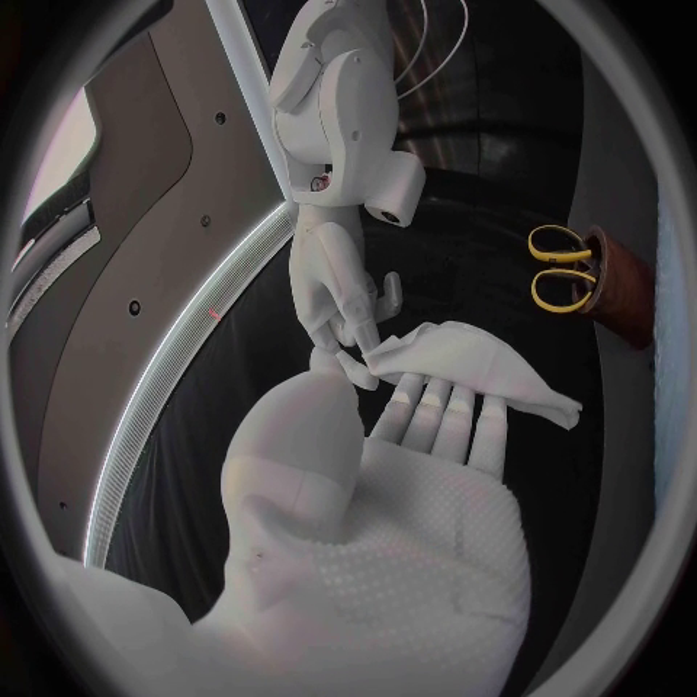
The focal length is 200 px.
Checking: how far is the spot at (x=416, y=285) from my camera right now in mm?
~759 millimeters
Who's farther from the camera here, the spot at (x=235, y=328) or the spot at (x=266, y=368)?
the spot at (x=235, y=328)
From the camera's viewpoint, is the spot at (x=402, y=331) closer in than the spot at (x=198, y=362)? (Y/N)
Y
